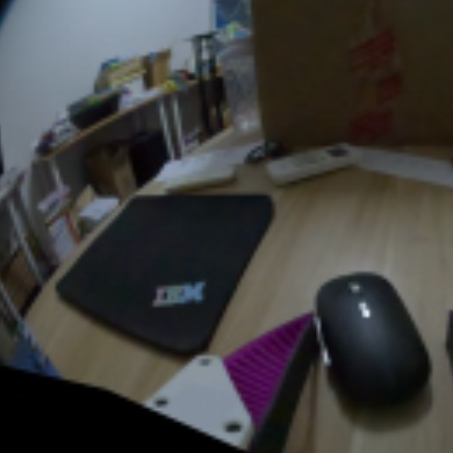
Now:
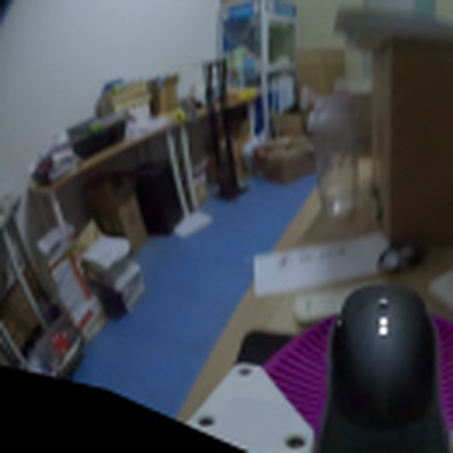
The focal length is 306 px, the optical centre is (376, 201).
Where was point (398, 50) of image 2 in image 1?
out of view
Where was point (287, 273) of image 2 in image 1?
[182, 168]
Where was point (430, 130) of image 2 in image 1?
[282, 39]
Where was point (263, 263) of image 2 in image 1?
[171, 165]
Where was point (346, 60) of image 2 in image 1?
hidden
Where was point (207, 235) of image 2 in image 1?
hidden
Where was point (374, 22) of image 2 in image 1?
out of view
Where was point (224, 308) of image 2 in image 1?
hidden
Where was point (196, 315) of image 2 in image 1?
hidden
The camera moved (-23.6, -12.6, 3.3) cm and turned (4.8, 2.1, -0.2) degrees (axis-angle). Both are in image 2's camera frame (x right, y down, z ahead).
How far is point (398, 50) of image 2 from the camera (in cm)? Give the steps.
In image 1: out of view, so can't triangulate
Depth by eye ≈ 35.4 cm
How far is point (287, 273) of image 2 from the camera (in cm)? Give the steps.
In image 1: (182, 168)
Lens distortion: too large to triangulate
Depth by eye ≈ 41.8 cm
